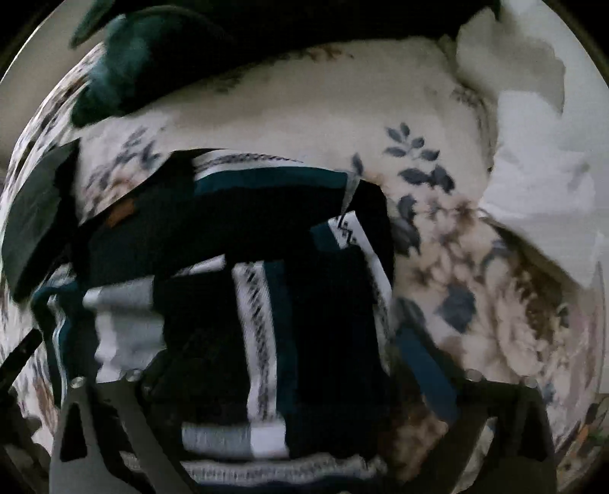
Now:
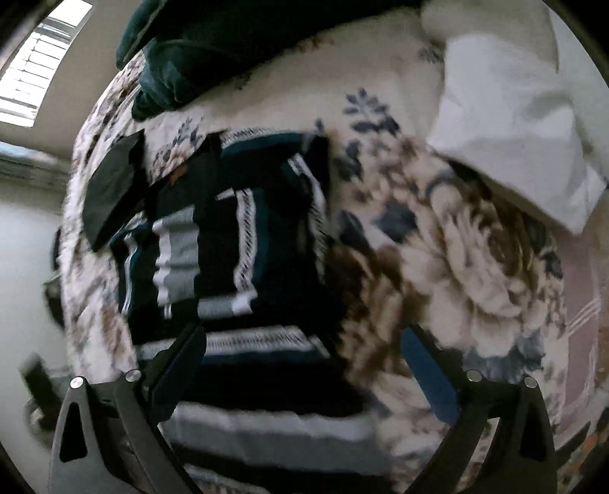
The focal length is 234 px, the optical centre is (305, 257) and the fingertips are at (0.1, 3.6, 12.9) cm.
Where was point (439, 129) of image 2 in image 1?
[494, 192]
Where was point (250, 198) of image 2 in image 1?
[260, 278]
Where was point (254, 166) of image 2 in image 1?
[261, 219]
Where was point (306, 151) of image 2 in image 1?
[353, 206]
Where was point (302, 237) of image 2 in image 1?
[359, 346]
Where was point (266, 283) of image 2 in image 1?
[300, 413]
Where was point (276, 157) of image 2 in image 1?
[302, 210]
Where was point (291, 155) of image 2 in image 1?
[338, 213]
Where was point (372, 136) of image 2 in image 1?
[426, 192]
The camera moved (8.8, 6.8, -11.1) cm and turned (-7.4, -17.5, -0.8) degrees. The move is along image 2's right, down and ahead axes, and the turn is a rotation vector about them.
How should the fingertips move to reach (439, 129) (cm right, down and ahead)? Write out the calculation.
In image 1: (494, 192)
Lens distortion: too large to triangulate
Depth ≈ 21.0 cm
Right of the camera ≈ 15.6 cm
Down from the camera ≈ -15.0 cm
Offset = (right, down, depth) - fingertips = (15.6, -15.0, 21.0) - (0.1, 3.6, 12.9) = (15.5, -18.6, 8.1) cm
Between the fingers? no
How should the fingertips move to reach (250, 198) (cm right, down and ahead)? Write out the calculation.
In image 1: (260, 278)
Lens distortion: small
Without the rotation = (260, 278) rotated by (7.4, 17.5, 0.8) degrees = (332, 247)
Parallax in x = 332 - 250 = 82 px
Pixels from centre = 332 - 305 = 27 px
Depth = (focal length * move right - pixels from centre * move ahead) / parallax = (234 * 8.8 - 27 * (-11.1)) / 82 = (2059.2 - (-299.7)) / 82 = 2358.9 / 82 = 28.8 cm
Right of the camera ≈ -7.1 cm
Down from the camera ≈ -7.6 cm
Offset = (right, down, depth) - fingertips = (-7.1, -7.6, 28.8) - (0.1, 3.6, 12.9) = (-7.2, -11.2, 15.9) cm
Between the fingers? no
